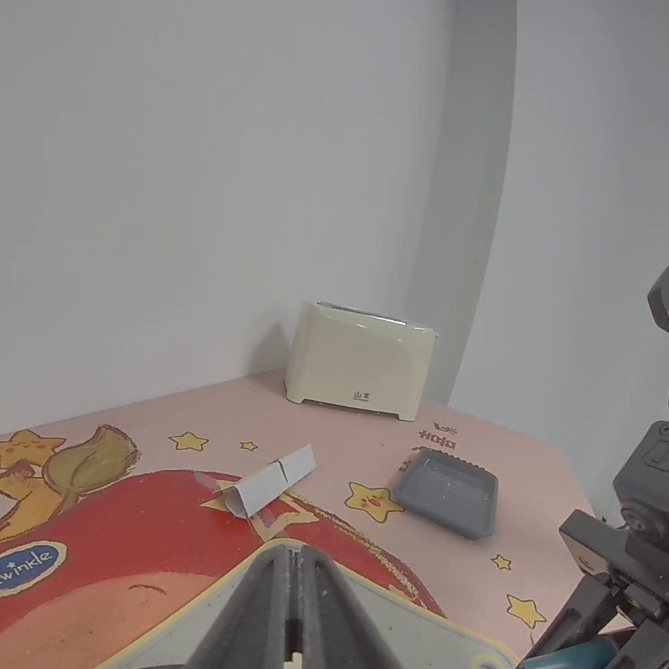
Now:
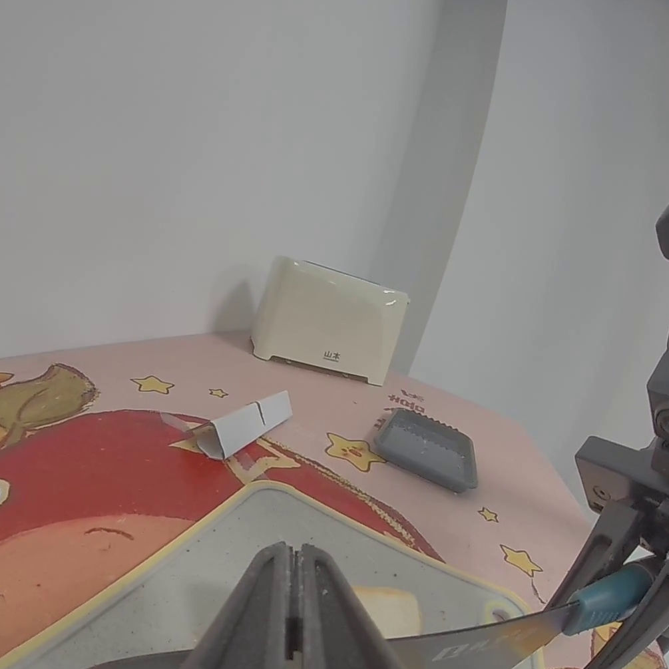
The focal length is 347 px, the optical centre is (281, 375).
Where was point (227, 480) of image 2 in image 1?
[249, 538]
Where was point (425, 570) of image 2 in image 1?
[421, 623]
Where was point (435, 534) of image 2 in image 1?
[440, 585]
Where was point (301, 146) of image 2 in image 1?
[322, 186]
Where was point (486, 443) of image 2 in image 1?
[514, 480]
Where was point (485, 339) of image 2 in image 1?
[527, 355]
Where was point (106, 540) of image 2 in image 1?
[145, 595]
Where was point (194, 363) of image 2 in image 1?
[228, 414]
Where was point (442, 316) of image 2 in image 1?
[481, 334]
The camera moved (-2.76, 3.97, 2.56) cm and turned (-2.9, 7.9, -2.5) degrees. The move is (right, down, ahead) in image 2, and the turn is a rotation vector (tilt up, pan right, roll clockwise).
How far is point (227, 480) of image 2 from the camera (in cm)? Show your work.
Match in image 1: (249, 538)
Lens distortion: too large to triangulate
Estimated depth: about 22.3 cm
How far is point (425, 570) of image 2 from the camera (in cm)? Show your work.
Match in image 1: (421, 623)
Lens distortion: too large to triangulate
Estimated depth: about 18.0 cm
